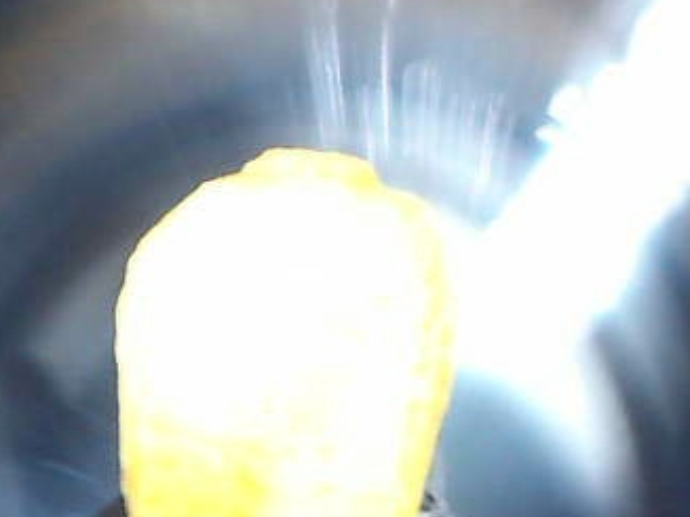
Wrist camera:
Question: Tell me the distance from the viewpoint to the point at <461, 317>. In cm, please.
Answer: 19 cm

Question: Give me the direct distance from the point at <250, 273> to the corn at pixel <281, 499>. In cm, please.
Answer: 2 cm

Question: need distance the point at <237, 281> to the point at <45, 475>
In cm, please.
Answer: 11 cm

